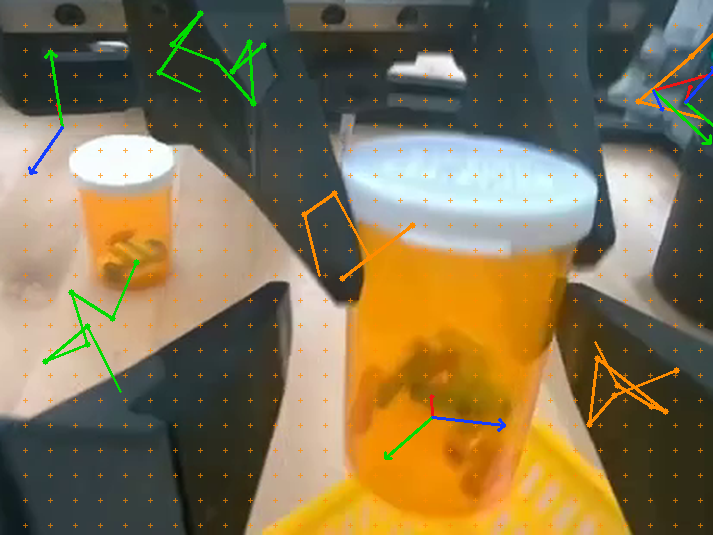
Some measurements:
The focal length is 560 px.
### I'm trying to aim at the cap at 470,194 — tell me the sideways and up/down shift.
0.6 cm right, then 2.8 cm up

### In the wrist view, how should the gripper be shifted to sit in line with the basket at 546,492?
4.9 cm right, then 9.5 cm down

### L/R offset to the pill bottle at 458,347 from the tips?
0.5 cm right

